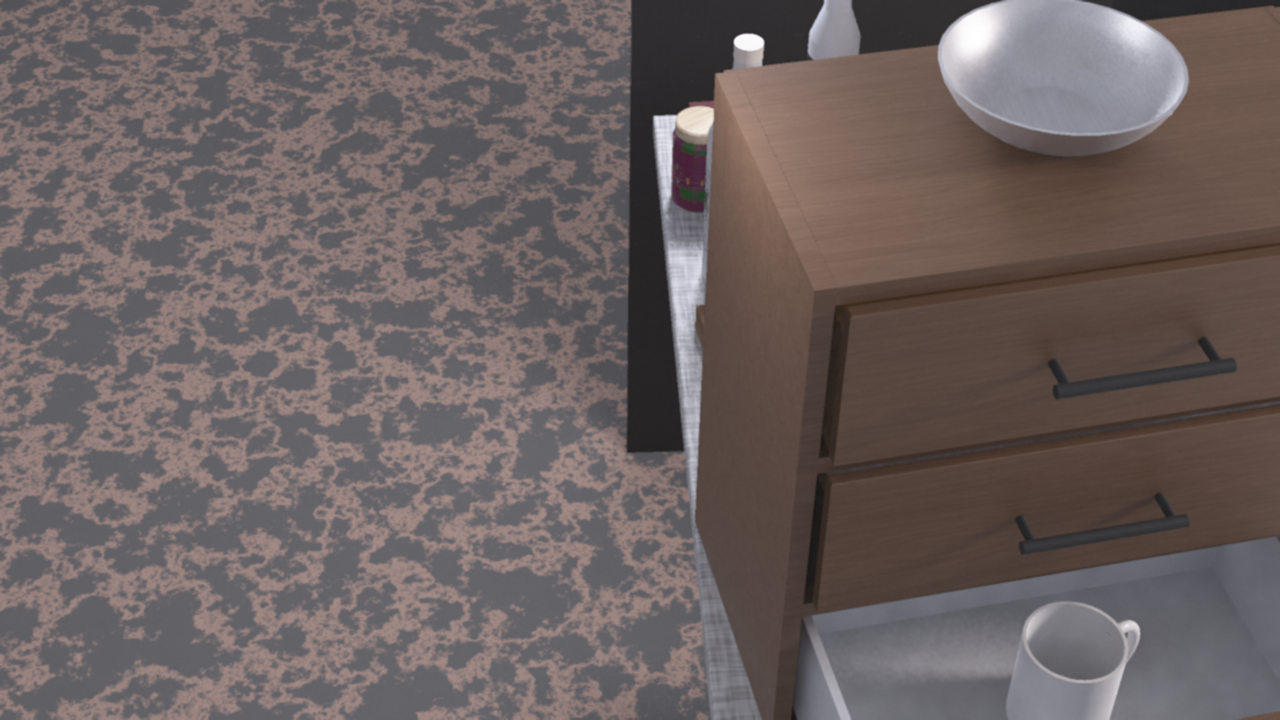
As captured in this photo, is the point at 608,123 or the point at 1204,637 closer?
the point at 1204,637

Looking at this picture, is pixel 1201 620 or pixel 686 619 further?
pixel 686 619

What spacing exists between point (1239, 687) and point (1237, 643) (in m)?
0.051

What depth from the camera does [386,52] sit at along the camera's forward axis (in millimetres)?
4133

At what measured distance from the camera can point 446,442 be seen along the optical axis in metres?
3.248

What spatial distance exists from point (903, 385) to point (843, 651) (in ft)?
1.363

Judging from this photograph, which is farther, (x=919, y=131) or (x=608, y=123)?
(x=608, y=123)

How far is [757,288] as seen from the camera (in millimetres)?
1472

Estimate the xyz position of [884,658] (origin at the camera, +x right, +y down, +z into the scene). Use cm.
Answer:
(21.9, 26.8, 170.9)

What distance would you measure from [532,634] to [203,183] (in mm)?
1339

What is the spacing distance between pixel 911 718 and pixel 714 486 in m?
0.271

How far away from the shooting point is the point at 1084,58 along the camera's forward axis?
1501mm

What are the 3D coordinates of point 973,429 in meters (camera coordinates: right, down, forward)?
(0.250, 0.052, 1.427)

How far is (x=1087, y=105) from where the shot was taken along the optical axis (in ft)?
4.842

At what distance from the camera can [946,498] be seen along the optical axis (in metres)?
1.474

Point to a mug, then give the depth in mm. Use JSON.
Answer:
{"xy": [1071, 655], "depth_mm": 1672}

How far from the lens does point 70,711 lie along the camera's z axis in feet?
9.254

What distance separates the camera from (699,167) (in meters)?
2.168
